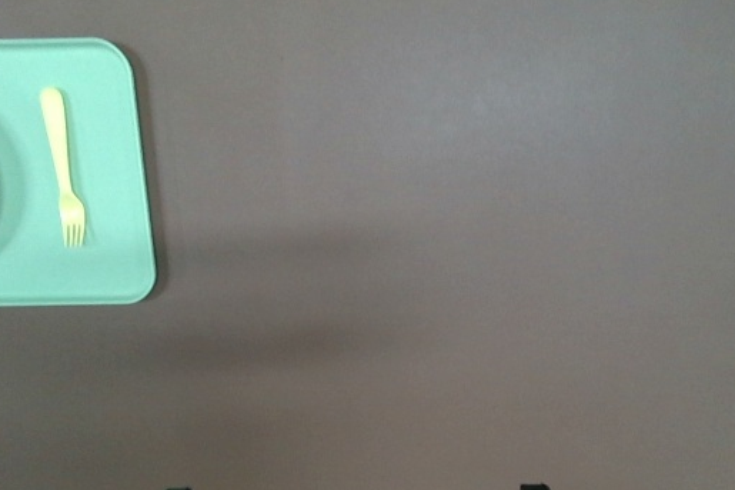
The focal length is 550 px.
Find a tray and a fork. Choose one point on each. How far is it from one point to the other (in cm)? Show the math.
Tray: pixel (22, 262), depth ≈ 58.9 cm
Fork: pixel (72, 210), depth ≈ 57.3 cm
Gap in the image plane ≈ 8.3 cm
Depth gap = 58.9 - 57.3 = 1.6 cm
Distance = √(gap in the image plane² + depth gap²) = √(8.3² + 1.6²) = 8.5 cm
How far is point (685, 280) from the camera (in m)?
0.589
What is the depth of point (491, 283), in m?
0.593
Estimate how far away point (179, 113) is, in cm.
55.3
